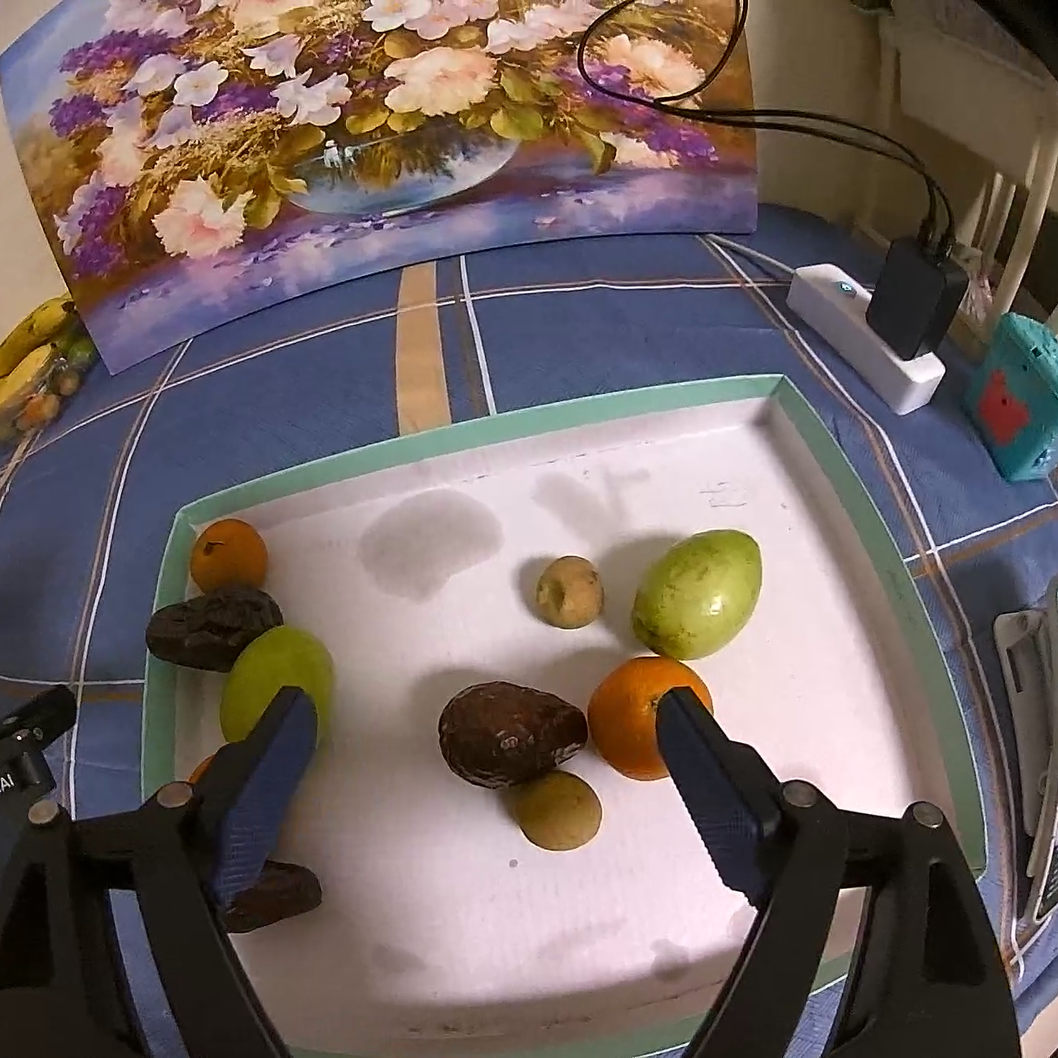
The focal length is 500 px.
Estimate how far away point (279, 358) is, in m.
0.29
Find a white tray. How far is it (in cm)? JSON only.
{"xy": [451, 938], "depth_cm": 13.0}
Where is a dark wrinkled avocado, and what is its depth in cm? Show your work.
Pixel: (500, 732)
Opposite edges: (440, 747), (583, 714)
Size in the image = √((583 − 440)² + (747 − 714)²) = 147 px
True size ≈ 4.4 cm
Depth = focal length × true size / size in the image = 500 × 4.4 / 147 = 15.0 cm
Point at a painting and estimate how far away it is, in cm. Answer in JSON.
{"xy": [500, 148], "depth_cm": 26.2}
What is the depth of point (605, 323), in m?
0.26
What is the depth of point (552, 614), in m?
0.17
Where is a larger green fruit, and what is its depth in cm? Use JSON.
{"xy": [695, 601], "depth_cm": 14.1}
